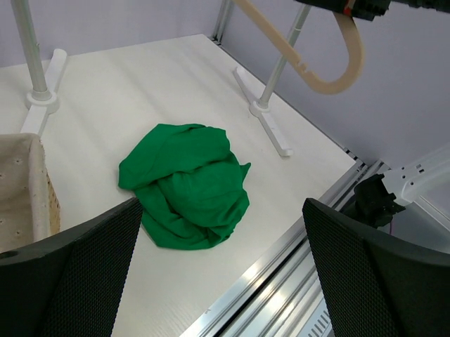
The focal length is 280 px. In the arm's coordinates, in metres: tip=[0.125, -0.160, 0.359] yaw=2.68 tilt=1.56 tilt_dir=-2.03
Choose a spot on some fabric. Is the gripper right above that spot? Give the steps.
Fabric: at (183, 173)
Where the gripper would land: (157, 325)
Offset right in the image ≈ 0.002 m
Offset up in the image ≈ 0.239 m
Image right, in the arm's axes = (cos(yaw), sin(yaw)) = (cos(2.68), sin(2.68)) = (-0.895, 0.445)
Image up, in the arm's axes = (-sin(yaw), cos(yaw)) = (-0.445, -0.895)
Move = offset right × image right + offset up × image up = 0.002 × (-0.895, 0.445) + 0.239 × (-0.445, -0.895) = (-0.108, -0.213) m
Goal = tip + move = (0.125, -0.160) + (-0.108, -0.213) = (0.017, -0.373) m
Length of the move = √((-0.108)² + (-0.213)²) = 0.239 m
Lined up (within 0.02 m)? 0.239 ≥ 0.02, so no
